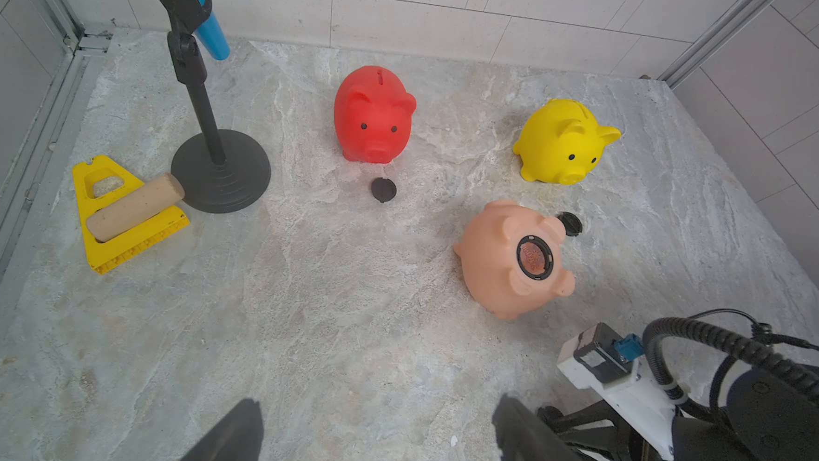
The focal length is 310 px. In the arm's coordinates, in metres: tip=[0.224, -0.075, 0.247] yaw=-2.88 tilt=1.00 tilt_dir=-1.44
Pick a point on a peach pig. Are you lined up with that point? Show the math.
Peach pig: at (504, 266)
Going straight down, the gripper lands at: (332, 416)
Error right in the image: about 0.159 m
Error up in the image: about 0.122 m
Image right, in the arm's axes = (cos(yaw), sin(yaw)) = (cos(-2.88), sin(-2.88)) = (-0.966, -0.259)
Image up, in the arm's axes = (-sin(yaw), cos(yaw)) = (0.259, -0.966)
Move = error right * image right + error up * image up = 0.159 * (-0.966, -0.259) + 0.122 * (0.259, -0.966) = (-0.122, -0.159) m
Target = tip + move = (0.224, -0.075) + (-0.122, -0.159) = (0.102, -0.234) m
Distance to move = sqrt((-0.122)^2 + (-0.159)^2) = 0.200 m
Lined up (within 0.02 m)? 0.200 >= 0.02, so no
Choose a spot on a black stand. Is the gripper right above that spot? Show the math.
Black stand: at (218, 169)
Going straight down, the gripper lands at: (332, 416)
Error right in the image: about -0.151 m
Error up in the image: about 0.237 m
Image right, in the arm's axes = (cos(yaw), sin(yaw)) = (cos(-2.88), sin(-2.88)) = (-0.966, -0.259)
Image up, in the arm's axes = (-sin(yaw), cos(yaw)) = (0.259, -0.966)
Move = error right * image right + error up * image up = -0.151 * (-0.966, -0.259) + 0.237 * (0.259, -0.966) = (0.207, -0.190) m
Target = tip + move = (0.224, -0.075) + (0.207, -0.190) = (0.431, -0.265) m
Distance to move = sqrt(0.207^2 + (-0.190)^2) = 0.281 m
Lined up (within 0.02 m)? 0.281 >= 0.02, so no
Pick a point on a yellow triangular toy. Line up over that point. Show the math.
Yellow triangular toy: at (90, 197)
Going straight down, the gripper lands at: (332, 416)
Error right in the image: about -0.274 m
Error up in the image: about 0.194 m
Image right, in the arm's axes = (cos(yaw), sin(yaw)) = (cos(-2.88), sin(-2.88)) = (-0.966, -0.259)
Image up, in the arm's axes = (-sin(yaw), cos(yaw)) = (0.259, -0.966)
Move = error right * image right + error up * image up = -0.274 * (-0.966, -0.259) + 0.194 * (0.259, -0.966) = (0.315, -0.116) m
Target = tip + move = (0.224, -0.075) + (0.315, -0.116) = (0.539, -0.191) m
Distance to move = sqrt(0.315^2 + (-0.116)^2) = 0.336 m
Lined up already (within 0.02 m)? 0.336 >= 0.02, so no
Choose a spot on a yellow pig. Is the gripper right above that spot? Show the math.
Yellow pig: at (562, 143)
Going straight down, the gripper lands at: (332, 416)
Error right in the image: about 0.283 m
Error up in the image: about 0.300 m
Image right, in the arm's axes = (cos(yaw), sin(yaw)) = (cos(-2.88), sin(-2.88)) = (-0.966, -0.259)
Image up, in the arm's axes = (-sin(yaw), cos(yaw)) = (0.259, -0.966)
Move = error right * image right + error up * image up = 0.283 * (-0.966, -0.259) + 0.300 * (0.259, -0.966) = (-0.196, -0.363) m
Target = tip + move = (0.224, -0.075) + (-0.196, -0.363) = (0.028, -0.438) m
Distance to move = sqrt((-0.196)^2 + (-0.363)^2) = 0.413 m
Lined up (within 0.02 m)? 0.413 >= 0.02, so no
